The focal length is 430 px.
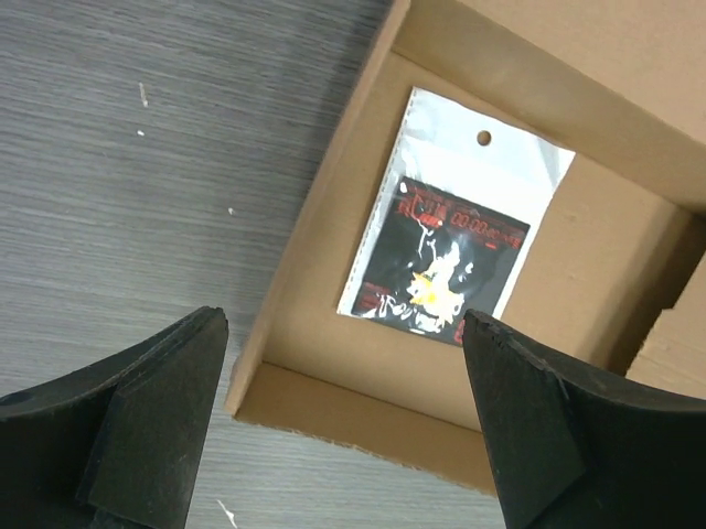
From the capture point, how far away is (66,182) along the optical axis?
20.9cm

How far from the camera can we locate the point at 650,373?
24.1 centimetres

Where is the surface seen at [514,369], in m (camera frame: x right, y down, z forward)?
(0.038, 0.025, 0.103)

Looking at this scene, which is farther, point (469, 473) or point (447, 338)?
point (447, 338)

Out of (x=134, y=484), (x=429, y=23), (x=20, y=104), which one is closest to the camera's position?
(x=134, y=484)

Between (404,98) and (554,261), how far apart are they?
12.8 cm

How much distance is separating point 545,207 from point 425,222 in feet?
0.228

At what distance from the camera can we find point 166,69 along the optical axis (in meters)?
0.203

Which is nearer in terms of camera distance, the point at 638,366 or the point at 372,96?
the point at 372,96

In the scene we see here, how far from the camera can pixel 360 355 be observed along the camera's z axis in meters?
0.250

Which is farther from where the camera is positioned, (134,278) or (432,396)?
(432,396)

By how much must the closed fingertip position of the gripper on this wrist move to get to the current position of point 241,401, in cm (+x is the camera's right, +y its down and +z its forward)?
(-4.4, 3.8, 3.1)

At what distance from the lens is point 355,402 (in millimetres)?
240

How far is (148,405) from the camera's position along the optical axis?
3.60 inches

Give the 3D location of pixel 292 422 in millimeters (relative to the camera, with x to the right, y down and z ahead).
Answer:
(-28, 70, 195)

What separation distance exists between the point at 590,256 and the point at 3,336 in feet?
1.071

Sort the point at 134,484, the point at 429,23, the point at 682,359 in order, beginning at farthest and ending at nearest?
the point at 682,359 > the point at 429,23 > the point at 134,484

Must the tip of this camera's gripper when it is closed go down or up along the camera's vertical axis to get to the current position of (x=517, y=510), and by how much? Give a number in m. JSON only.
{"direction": "down", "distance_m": 0.040}

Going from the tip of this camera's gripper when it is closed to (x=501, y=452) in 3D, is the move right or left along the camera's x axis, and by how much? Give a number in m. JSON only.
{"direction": "right", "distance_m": 0.042}

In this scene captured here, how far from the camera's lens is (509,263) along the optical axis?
24.7 cm

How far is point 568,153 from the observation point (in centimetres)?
23.7

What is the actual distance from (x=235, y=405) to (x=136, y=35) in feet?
0.568

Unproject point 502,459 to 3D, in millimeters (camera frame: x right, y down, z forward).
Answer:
(39, 50, 113)

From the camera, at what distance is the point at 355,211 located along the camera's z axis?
0.757 feet

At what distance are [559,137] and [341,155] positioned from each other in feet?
0.383

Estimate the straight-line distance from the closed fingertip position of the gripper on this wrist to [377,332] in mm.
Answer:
103

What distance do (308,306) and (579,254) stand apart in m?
0.162
